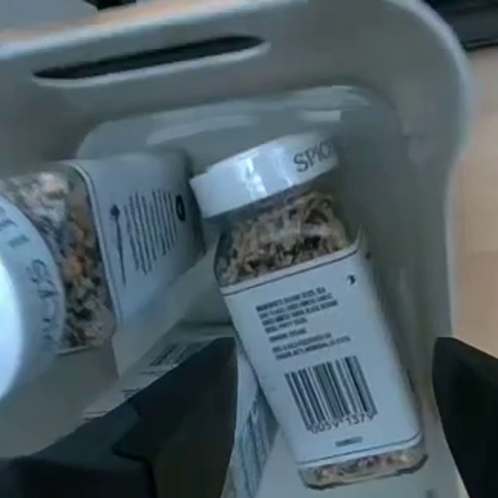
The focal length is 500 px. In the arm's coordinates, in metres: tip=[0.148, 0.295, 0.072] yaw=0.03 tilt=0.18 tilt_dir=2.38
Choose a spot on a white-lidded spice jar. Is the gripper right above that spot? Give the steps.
White-lidded spice jar: pixel (294, 278)
Where the gripper would land: (337, 327)
Offset right in the picture ≈ -0.012 m
Offset up in the picture ≈ 0.013 m
Picture right, in the arm's axes = (cos(yaw), sin(yaw)) = (cos(0.03), sin(0.03)) = (1.000, 0.030)
Picture up, in the arm's axes = (-sin(yaw), cos(yaw)) = (-0.030, 1.000)
Move = offset right × picture right + offset up × picture up = -0.012 × (1.000, 0.030) + 0.013 × (-0.030, 1.000) = (-0.012, 0.013) m
Goal = tip + move = (0.148, 0.295) + (-0.012, 0.013) = (0.136, 0.308) m
Length of the move = √((-0.012)² + 0.013²) = 0.018 m
Lined up (within 0.02 m)? 0.018 < 0.02, so yes
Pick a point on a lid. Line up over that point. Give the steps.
Lid: pixel (275, 167)
Where the gripper would land: (337, 327)
Offset right in the picture ≈ -0.017 m
Offset up in the picture ≈ 0.043 m
Picture right, in the arm's axes = (cos(yaw), sin(yaw)) = (cos(0.03), sin(0.03)) = (1.000, 0.030)
Picture up, in the arm's axes = (-sin(yaw), cos(yaw)) = (-0.030, 1.000)
Move = offset right × picture right + offset up × picture up = -0.017 × (1.000, 0.030) + 0.043 × (-0.030, 1.000) = (-0.018, 0.042) m
Goal = tip + move = (0.148, 0.295) + (-0.018, 0.042) = (0.130, 0.337) m
Length of the move = √((-0.018)² + 0.042²) = 0.046 m
Lined up before the move (within 0.02 m)? 0.046 ≥ 0.02, so no
